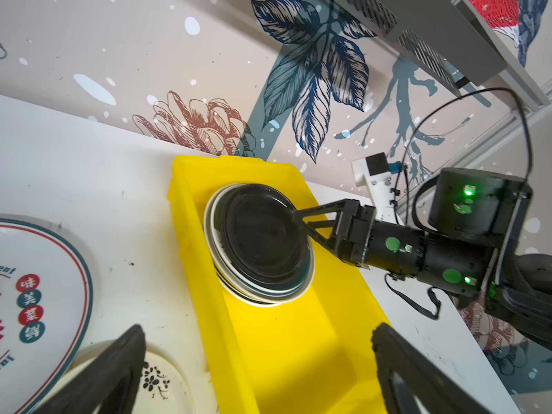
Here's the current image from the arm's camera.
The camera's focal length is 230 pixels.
> which is nearer, the spot at pixel (493, 84) or the spot at pixel (434, 48)
The spot at pixel (434, 48)
> In this picture, how far from the camera is the spot at pixel (259, 234) in cm?
About 37.2 centimetres
> The spot at pixel (323, 282) is how far from the camera in cm?
About 40.4 centimetres
> Tell me the distance between the camera and the spot at pixel (28, 17). Report lengths in cm.
About 29.2 centimetres
> The spot at pixel (446, 276) and the spot at pixel (496, 19): how much farther off is the second one in cm?
About 20.7 centimetres
> What's the as-the-crow-flies distance from the spot at pixel (28, 17) to the spot at pixel (323, 282) in cm?
About 57.2 centimetres
> Tell me how far it is between the spot at pixel (496, 19) and the spot at pixel (259, 234). Report lengths in cm.
About 58.8 centimetres
